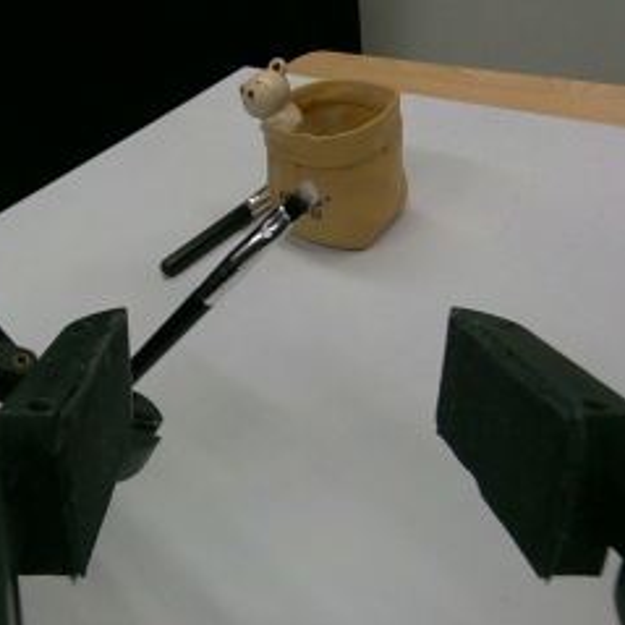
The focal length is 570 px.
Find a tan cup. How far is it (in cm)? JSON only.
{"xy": [343, 163], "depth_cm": 30.1}
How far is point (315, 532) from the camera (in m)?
0.223
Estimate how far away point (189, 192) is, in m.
0.444
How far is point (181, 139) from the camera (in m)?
0.518
